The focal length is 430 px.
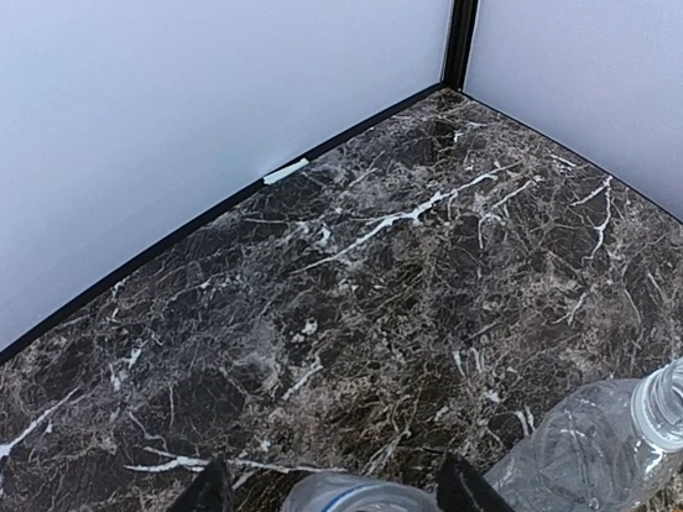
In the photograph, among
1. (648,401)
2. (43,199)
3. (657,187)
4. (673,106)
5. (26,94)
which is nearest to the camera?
(648,401)

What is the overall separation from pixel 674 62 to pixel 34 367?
2.718 feet

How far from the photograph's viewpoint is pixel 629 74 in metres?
0.47

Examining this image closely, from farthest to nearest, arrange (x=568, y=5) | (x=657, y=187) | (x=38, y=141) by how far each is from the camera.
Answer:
(x=657, y=187) > (x=568, y=5) > (x=38, y=141)

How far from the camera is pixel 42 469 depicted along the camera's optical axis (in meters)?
0.26

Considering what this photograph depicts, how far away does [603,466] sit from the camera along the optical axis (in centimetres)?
13.3

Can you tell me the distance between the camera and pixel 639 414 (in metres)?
0.12

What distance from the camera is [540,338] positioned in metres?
0.35

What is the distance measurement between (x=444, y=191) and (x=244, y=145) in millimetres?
235

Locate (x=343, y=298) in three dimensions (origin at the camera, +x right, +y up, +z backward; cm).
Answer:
(0.2, -3.8, -38.0)

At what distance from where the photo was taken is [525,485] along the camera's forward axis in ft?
0.58

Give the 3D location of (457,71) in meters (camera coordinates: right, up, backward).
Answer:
(0.203, 0.320, -0.673)

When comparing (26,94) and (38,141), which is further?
(38,141)

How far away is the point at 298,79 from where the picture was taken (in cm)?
46.6

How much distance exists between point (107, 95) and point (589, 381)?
49.2 cm

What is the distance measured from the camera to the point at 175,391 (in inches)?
12.53

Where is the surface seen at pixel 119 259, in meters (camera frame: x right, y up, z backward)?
(-0.239, -0.004, -0.416)

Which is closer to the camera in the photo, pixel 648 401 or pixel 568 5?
pixel 648 401

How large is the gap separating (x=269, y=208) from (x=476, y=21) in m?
0.48

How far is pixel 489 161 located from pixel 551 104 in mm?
207

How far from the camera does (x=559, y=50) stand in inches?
20.93

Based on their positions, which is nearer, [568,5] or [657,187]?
[568,5]

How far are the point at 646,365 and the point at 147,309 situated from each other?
48.0 centimetres
